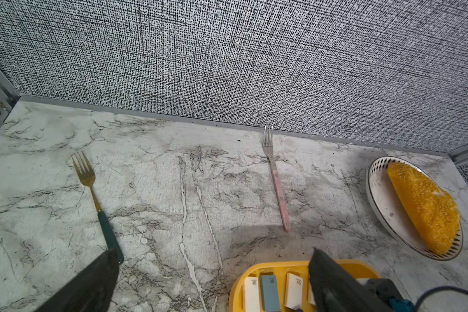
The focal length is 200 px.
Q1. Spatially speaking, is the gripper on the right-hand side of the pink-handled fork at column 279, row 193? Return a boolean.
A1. false

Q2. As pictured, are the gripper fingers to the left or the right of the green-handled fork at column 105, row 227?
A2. right

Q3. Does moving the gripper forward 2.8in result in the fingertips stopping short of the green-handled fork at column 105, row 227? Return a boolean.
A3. true

